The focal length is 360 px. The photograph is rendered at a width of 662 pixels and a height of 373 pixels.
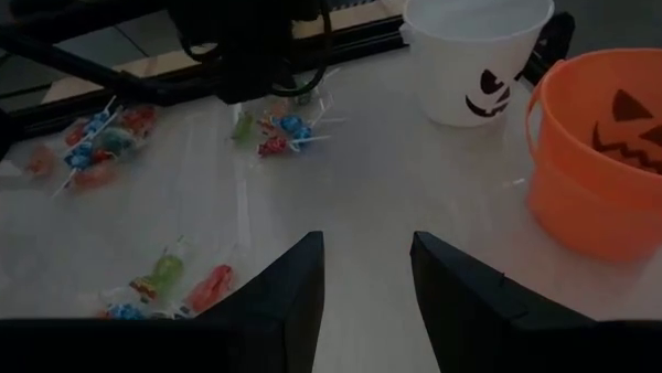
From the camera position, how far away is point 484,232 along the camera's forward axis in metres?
0.327

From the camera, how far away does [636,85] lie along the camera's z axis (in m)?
0.290

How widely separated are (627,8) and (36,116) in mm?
2745

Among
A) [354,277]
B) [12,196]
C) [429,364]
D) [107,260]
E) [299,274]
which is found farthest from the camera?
[12,196]

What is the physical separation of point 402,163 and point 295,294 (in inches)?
13.51

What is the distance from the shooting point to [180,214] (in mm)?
397

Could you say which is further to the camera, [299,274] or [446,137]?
[446,137]

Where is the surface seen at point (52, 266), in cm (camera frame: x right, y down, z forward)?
(-29.0, 8.3, 37.6)

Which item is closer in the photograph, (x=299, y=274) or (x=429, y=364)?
(x=299, y=274)

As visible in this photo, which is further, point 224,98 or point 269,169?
point 269,169

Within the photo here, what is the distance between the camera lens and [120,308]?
0.322 metres

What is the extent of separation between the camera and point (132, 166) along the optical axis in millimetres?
463

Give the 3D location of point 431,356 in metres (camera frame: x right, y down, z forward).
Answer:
(0.076, 0.127, 0.267)

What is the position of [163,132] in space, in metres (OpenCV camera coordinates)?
(-0.232, -0.074, 0.500)

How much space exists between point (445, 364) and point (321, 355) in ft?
0.718

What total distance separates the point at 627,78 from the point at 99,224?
0.534 metres

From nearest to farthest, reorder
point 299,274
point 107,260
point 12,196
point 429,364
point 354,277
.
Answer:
point 299,274 → point 429,364 → point 354,277 → point 107,260 → point 12,196

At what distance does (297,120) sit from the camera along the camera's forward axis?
0.453 meters

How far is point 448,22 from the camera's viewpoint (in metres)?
0.418

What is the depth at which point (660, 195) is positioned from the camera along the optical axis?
8.16 inches

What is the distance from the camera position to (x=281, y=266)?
0.079 m

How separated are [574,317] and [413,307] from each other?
247 mm

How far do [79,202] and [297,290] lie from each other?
1.539 ft
